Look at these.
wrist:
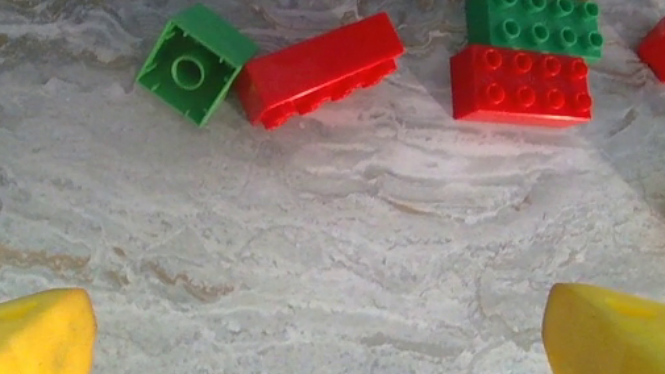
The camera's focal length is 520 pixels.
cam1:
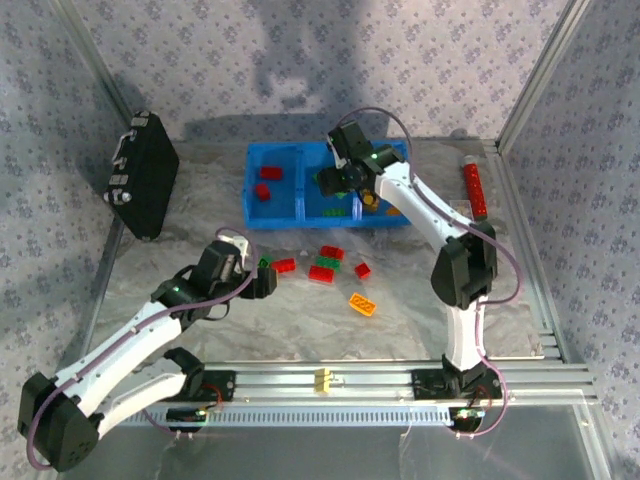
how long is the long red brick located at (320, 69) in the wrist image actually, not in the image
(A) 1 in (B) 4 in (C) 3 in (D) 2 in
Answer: (C)
